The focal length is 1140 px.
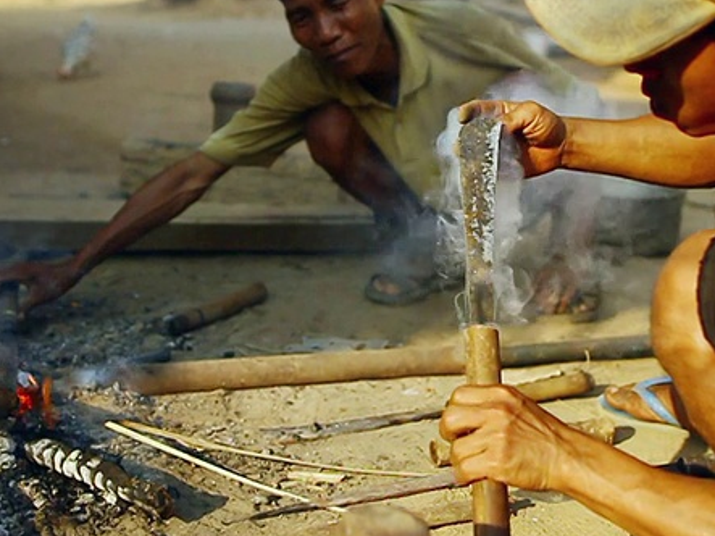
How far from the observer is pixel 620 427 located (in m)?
3.83

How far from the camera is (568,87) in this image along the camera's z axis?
501 cm

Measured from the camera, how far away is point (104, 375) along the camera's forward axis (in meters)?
4.00

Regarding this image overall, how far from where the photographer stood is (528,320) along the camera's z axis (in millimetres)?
4911

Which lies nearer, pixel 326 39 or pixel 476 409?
pixel 476 409

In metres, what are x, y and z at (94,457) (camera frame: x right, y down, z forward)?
(-0.73, 0.53, 3.22)

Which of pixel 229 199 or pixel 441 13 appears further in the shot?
pixel 229 199

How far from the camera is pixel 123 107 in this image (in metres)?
10.5

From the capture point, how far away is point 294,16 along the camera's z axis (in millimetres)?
4686

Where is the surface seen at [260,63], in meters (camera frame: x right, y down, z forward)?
(-1.10, -2.32, 13.02)

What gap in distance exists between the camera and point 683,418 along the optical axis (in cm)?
368

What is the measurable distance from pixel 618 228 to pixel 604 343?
1284mm

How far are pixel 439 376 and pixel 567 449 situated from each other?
1.95 metres

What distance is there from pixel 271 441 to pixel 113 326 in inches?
50.2

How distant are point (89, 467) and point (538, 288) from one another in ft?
7.96

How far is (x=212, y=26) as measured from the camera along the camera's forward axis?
1652 centimetres

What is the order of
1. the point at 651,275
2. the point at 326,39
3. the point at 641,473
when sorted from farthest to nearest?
1. the point at 651,275
2. the point at 326,39
3. the point at 641,473

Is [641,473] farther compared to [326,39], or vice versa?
[326,39]

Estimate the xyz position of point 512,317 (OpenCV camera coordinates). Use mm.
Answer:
(668, 212, 4895)

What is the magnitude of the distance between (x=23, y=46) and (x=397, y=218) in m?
9.74

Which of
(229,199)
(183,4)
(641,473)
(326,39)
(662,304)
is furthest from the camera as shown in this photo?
(183,4)

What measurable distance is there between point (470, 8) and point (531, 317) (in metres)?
1.42

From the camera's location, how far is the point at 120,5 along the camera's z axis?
740 inches
